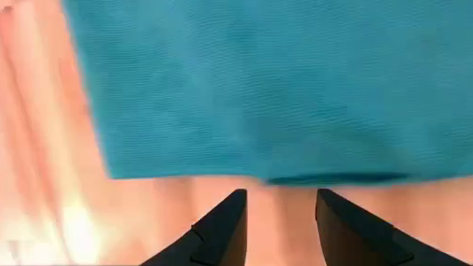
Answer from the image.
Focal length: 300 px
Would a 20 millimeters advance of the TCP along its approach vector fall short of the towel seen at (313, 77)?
yes
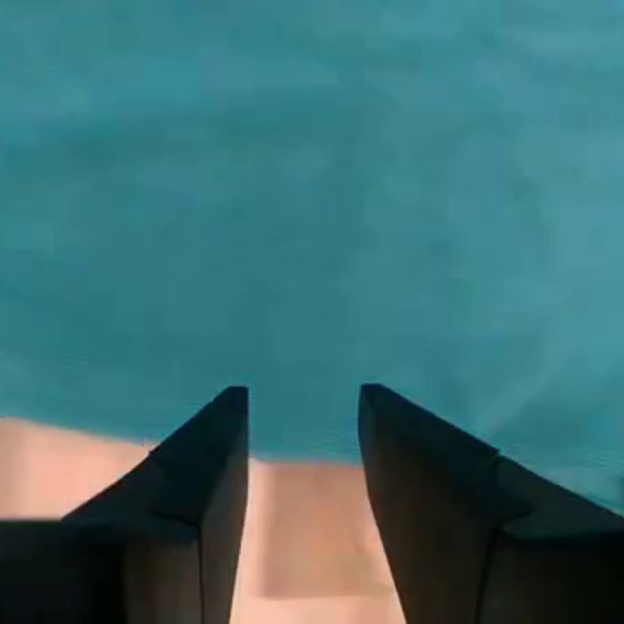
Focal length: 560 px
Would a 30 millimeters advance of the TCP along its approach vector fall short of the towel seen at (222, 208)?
yes
